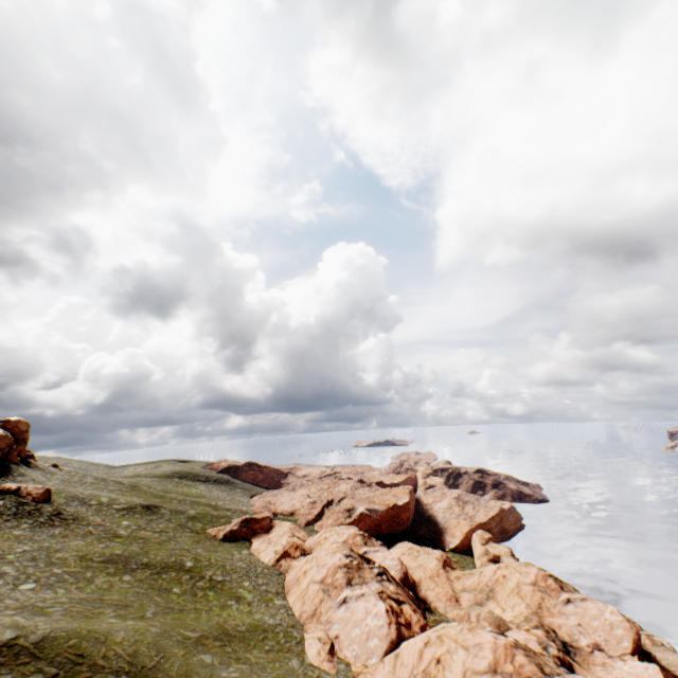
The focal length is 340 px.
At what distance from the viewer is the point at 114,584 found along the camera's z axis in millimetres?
31562

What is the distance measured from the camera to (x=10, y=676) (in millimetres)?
16875

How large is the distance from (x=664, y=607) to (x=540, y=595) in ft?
91.6

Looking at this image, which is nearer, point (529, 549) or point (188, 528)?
point (188, 528)

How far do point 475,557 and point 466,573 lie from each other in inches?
740

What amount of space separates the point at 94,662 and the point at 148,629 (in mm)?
5084

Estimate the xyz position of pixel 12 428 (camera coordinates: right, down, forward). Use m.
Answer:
(-54.89, 15.04, 56.94)

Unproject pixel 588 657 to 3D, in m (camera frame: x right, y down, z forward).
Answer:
(25.69, 32.78, 34.91)

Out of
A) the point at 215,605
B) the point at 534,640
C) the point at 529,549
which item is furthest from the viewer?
the point at 529,549

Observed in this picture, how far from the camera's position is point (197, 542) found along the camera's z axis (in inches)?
1902

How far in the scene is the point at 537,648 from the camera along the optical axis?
1320 inches

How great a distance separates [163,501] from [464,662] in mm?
57008

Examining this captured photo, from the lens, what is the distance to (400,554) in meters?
56.9

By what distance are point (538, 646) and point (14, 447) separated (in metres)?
71.5

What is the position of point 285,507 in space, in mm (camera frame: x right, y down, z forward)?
(-12013, 37944, 76125)

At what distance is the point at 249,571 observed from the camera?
41.5m

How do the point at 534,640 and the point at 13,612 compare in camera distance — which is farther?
the point at 534,640

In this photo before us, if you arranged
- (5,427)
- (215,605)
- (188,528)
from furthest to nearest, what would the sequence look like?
1. (5,427)
2. (188,528)
3. (215,605)

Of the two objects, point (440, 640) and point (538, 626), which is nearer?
point (440, 640)

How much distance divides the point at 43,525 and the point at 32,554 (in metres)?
8.18

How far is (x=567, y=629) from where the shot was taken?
38.2 meters

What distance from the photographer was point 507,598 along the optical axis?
43.4 metres

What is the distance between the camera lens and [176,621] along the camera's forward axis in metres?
27.3
